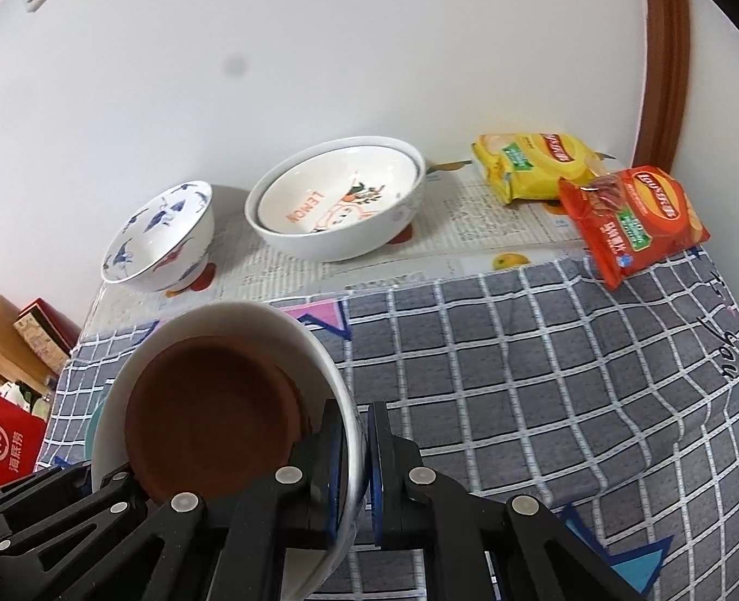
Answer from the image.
Let me know the depth of the white bowl at (315,352). Give it in mm. Reply in plain English.
106 mm from the camera.

I want to know how far the brown bowl at (212,416) is from the camera. Give it in mm. Reply in plain English.
Maybe 112 mm.

Depth estimate for the spot at pixel (307,116), please. Give it in mm. Reply in plain English.
The depth is 380 mm.

Does the spot at pixel (432,133) sit beyond the 260 mm mark from the camera?
Yep.

Depth check: which is nearer the camera, the spot at pixel (277,290) or the spot at pixel (455,320)? Reply in plain English.
That would be the spot at pixel (455,320).

Compared to the spot at pixel (572,525), how much farther from the lens is the spot at pixel (340,331)? Give it in mm. Reply in plain English.
The spot at pixel (340,331) is farther by 134 mm.

